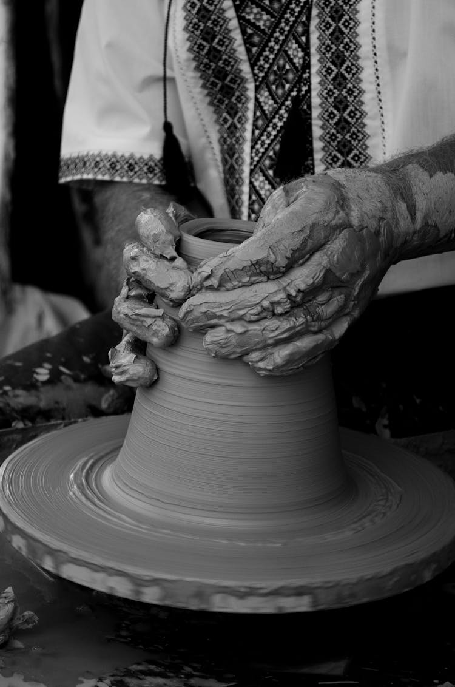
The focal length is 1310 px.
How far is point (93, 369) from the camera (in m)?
1.43
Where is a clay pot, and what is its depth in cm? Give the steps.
Pixel: (230, 428)
Opposite edges: (183, 225), (266, 527)
Size in the image = sqrt((266 - 183)**2 + (527 - 225)**2) = 313 px
Physical size ~ 25.0 cm
Distance = focal length * physical size / size in the image = 1310 * 25.0 / 313 = 104.6 cm
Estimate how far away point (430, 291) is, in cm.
144.7
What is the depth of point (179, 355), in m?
1.05
